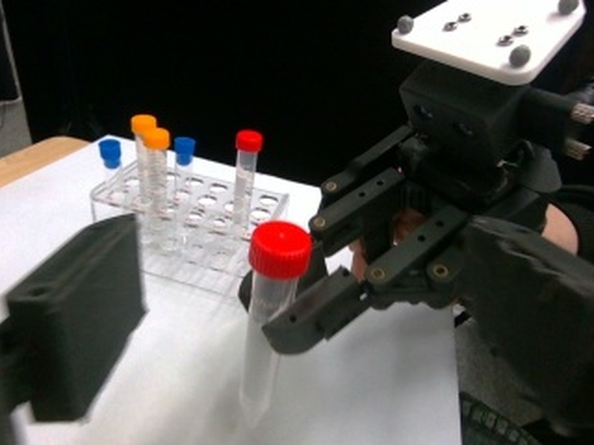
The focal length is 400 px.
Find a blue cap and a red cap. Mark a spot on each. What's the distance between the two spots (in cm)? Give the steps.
Blue cap: pixel (182, 143), depth ≈ 33.1 cm
Red cap: pixel (281, 243), depth ≈ 13.8 cm
Gap in the image plane ≈ 10.2 cm
Depth gap = 33.1 - 13.8 = 19.3 cm
Total distance = √(gap in the image plane² + depth gap²) = √(10.2² + 19.3²) = 21.8 cm
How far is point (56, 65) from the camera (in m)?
1.31
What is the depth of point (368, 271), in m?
0.15
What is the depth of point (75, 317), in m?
0.07
